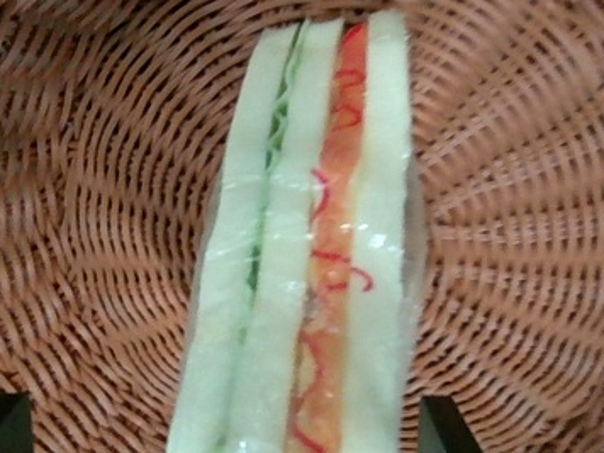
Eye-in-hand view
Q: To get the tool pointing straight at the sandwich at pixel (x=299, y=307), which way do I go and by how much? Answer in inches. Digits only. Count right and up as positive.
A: 0.7, 1.0
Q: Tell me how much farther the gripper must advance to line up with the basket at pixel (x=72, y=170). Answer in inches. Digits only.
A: 4.0
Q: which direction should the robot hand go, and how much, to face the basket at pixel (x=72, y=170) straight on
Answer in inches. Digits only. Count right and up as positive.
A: -2.7, 1.8
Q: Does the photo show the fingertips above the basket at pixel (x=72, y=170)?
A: no
